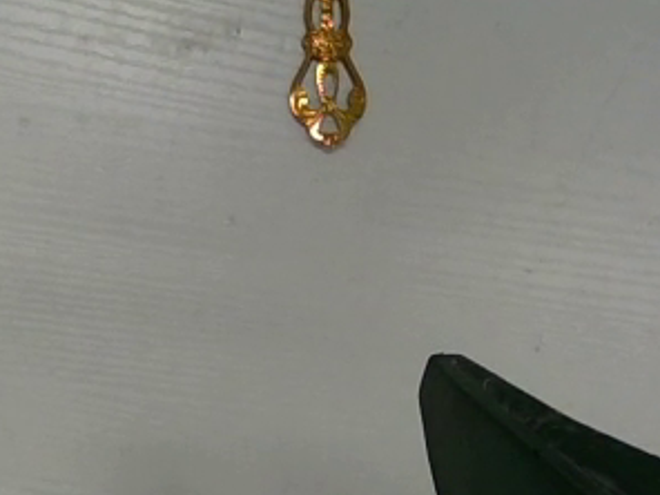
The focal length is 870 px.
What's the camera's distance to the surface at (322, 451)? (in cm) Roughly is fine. It's about 29 cm away.
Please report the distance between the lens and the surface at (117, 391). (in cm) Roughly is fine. 28 cm or so.
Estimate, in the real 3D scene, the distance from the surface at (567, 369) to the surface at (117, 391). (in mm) Just about 153 mm.
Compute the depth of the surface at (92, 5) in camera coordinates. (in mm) The surface at (92, 5) sits about 282 mm away.
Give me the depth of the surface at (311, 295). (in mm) About 294 mm.
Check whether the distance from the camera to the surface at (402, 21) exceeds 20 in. No
